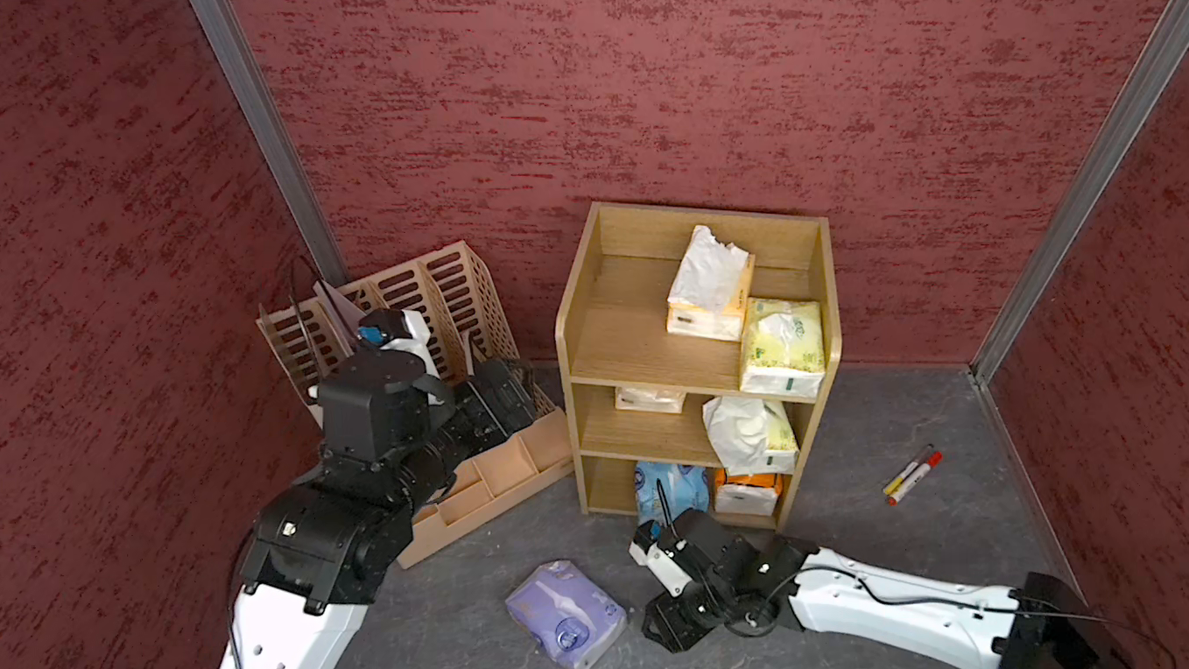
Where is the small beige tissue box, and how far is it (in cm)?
(653, 400), 90.7 cm
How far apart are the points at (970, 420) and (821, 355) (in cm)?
59.9
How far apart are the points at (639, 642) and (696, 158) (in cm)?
70.8
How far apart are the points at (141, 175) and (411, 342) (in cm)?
43.2
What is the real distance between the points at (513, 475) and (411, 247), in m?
0.42
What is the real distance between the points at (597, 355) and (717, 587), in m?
0.33
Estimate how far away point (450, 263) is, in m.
1.03
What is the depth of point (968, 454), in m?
1.11
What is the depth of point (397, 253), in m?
1.07
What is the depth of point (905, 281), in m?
1.12
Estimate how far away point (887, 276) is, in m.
1.11
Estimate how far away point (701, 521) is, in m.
0.65
